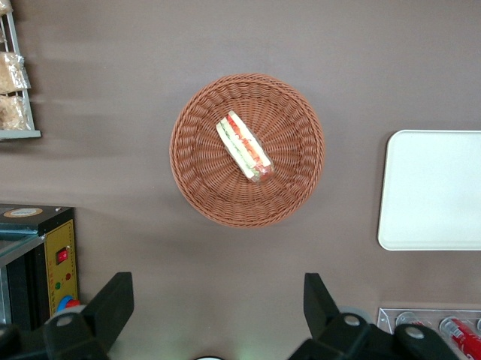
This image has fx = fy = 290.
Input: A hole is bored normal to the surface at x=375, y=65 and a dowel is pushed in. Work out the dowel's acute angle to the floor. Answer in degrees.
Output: 90
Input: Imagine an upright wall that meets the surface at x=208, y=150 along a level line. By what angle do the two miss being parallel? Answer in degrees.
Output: 88
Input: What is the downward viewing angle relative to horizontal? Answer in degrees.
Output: 80
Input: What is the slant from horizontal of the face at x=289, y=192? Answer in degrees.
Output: 48
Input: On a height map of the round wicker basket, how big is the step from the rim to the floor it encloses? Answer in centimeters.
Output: 4.7
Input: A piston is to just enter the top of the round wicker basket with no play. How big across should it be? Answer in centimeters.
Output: 27.6
